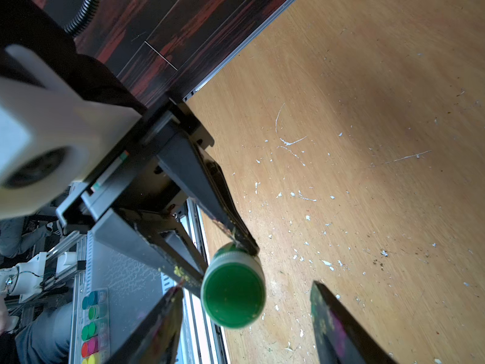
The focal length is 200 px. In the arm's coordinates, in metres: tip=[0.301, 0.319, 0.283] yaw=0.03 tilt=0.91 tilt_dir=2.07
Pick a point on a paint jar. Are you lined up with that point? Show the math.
Paint jar: at (232, 286)
Spot straight below the gripper: (242, 296)
Gap right in the image ≈ -0.003 m
Gap up in the image ≈ 0.004 m
Image right, in the arm's axes = (cos(yaw), sin(yaw)) = (cos(0.03), sin(0.03)) = (1.000, 0.030)
Image up, in the arm's axes = (-sin(yaw), cos(yaw)) = (-0.030, 1.000)
Move = gap right * image right + gap up * image up = -0.003 * (1.000, 0.030) + 0.004 * (-0.030, 1.000) = (-0.003, 0.004) m
New position = tip + move = (0.301, 0.319) + (-0.003, 0.004) = (0.298, 0.323) m
Distance to move = sqrt((-0.003)^2 + 0.004^2) = 0.005 m
Lined up (within 0.02 m)? 0.005 < 0.02, so yes
